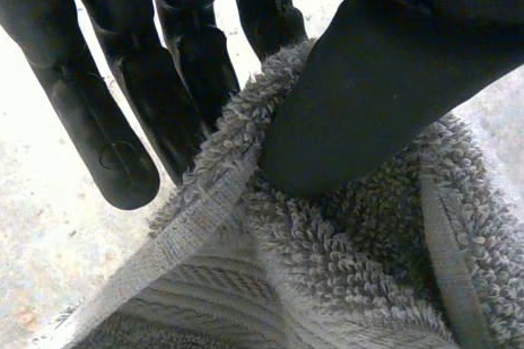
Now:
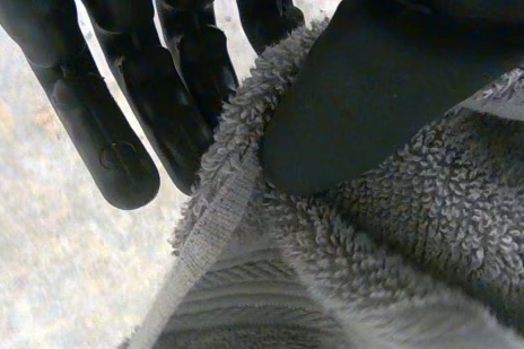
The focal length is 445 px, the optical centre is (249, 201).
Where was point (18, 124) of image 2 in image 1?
[1, 329]
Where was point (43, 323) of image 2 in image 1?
out of view
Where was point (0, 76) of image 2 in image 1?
out of view
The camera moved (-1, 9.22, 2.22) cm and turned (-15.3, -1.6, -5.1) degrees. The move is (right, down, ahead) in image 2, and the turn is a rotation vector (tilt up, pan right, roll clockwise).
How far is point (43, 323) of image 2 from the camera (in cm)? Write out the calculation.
Same point in image 1: out of view, so can't triangulate
Depth by eye ≈ 68.8 cm
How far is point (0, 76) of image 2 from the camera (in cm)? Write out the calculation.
Same point in image 1: out of view, so can't triangulate
Depth by eye ≈ 64.5 cm
